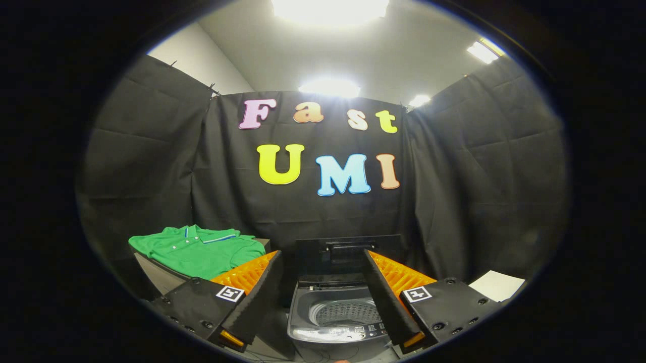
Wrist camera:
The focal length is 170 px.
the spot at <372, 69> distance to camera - 2.0m
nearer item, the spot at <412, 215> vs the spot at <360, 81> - the spot at <412, 215>
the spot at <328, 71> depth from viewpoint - 2.1m
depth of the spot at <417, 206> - 1.1m
